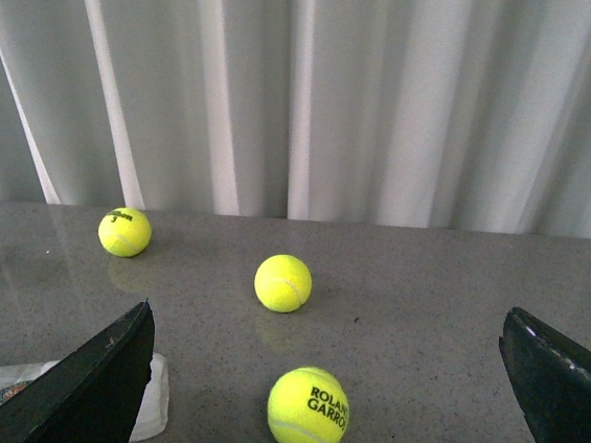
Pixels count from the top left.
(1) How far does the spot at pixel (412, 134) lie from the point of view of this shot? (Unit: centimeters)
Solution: About 62.0 centimeters.
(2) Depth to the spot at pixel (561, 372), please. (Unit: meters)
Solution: About 0.080 meters.
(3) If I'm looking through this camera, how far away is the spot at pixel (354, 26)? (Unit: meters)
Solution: About 0.557 meters.
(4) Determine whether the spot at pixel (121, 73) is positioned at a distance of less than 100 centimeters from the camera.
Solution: Yes.
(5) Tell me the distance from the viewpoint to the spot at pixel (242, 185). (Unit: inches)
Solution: About 26.6 inches.
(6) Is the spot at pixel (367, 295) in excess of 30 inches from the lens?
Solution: No.
